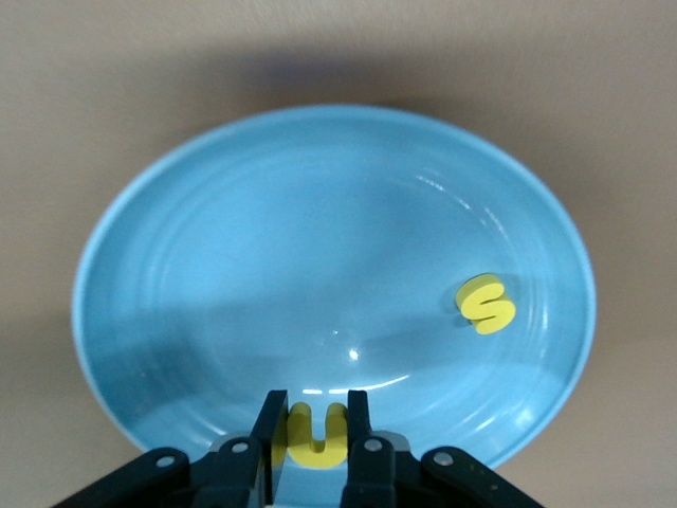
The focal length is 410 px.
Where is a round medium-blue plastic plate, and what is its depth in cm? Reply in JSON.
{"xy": [264, 265], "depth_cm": 16.2}
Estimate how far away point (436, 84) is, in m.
0.137
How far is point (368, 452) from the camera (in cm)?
11.4
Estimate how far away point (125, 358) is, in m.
0.165
